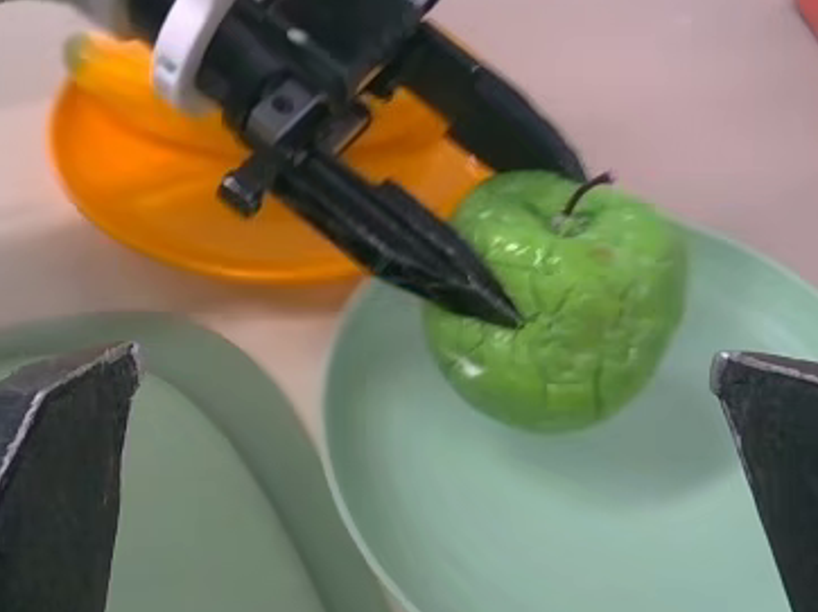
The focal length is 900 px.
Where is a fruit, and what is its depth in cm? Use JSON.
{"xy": [588, 263], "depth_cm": 23.7}
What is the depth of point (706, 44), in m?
0.483
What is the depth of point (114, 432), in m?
0.092
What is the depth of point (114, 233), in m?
0.322
